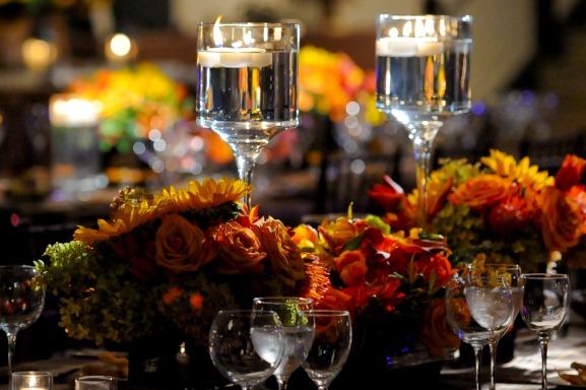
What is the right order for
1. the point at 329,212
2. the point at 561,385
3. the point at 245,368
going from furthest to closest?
the point at 329,212 > the point at 561,385 > the point at 245,368

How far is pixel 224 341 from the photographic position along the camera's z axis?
387cm

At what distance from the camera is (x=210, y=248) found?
14.5ft

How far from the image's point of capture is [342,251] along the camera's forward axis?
490cm

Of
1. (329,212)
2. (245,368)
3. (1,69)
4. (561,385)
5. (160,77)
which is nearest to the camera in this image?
(245,368)

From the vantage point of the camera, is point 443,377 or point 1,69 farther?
point 1,69

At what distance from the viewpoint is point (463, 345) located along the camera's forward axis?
17.7 ft

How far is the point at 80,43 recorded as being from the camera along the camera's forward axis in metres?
18.5

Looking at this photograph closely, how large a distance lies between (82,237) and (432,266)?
640mm

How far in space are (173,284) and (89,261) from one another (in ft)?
0.47

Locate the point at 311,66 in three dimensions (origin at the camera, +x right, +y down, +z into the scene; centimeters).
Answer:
(7, -50, 1207)

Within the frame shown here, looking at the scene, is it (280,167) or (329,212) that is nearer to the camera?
(329,212)

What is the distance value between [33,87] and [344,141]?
204 centimetres

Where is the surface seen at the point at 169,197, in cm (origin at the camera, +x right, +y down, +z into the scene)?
(-18, 0, 454)

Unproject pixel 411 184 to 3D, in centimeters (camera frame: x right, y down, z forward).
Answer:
(41, -4, 1062)

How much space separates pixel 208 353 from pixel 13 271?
39 centimetres

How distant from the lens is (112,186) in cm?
1085

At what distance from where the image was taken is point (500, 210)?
5.35 meters

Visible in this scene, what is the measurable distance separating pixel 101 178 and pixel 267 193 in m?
0.79

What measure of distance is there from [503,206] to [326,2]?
12.8m

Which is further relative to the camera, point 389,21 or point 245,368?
point 389,21

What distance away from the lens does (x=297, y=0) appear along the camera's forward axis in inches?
727

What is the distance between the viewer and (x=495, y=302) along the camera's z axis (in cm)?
445
